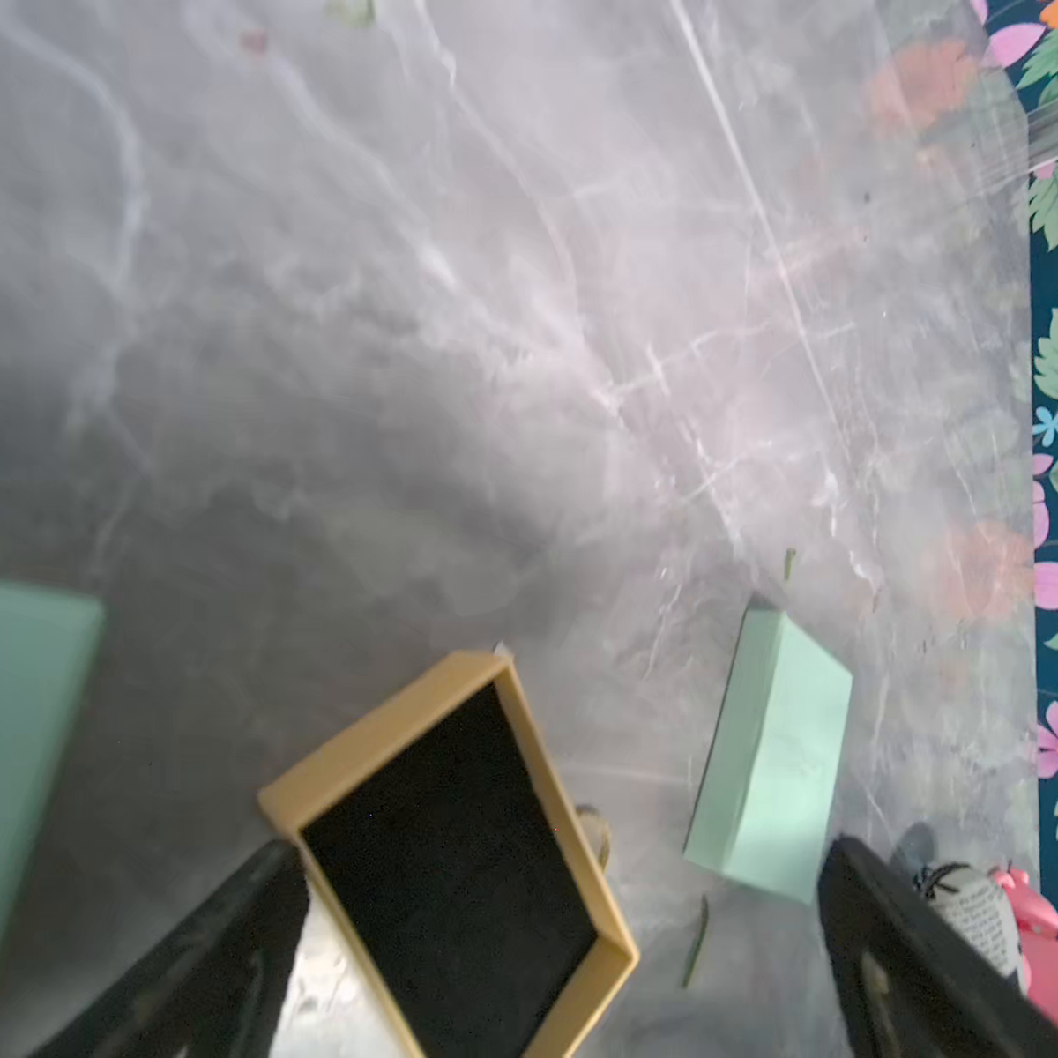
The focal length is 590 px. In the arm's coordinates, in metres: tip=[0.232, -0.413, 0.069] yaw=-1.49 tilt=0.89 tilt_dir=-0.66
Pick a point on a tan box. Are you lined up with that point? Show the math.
Tan box: pixel (335, 769)
Spot straight below the gripper: (470, 817)
Gap right in the picture ≈ -0.025 m
Gap up in the picture ≈ 0.012 m
Picture right, in the arm's axes = (cos(yaw), sin(yaw)) = (cos(-1.49), sin(-1.49)) = (0.081, -0.997)
Picture up, in the arm's axes = (-sin(yaw), cos(yaw)) = (0.997, 0.081)
Move = gap right · picture right + gap up · picture up = -0.025 · (0.081, -0.997) + 0.012 · (0.997, 0.081) = (0.010, 0.026) m
Target = tip + move = (0.232, -0.413) + (0.010, 0.026) = (0.242, -0.387) m
Length of the move = √(0.010² + 0.026²) = 0.028 m
Lined up (within 0.02 m)? 0.028 ≥ 0.02, so no
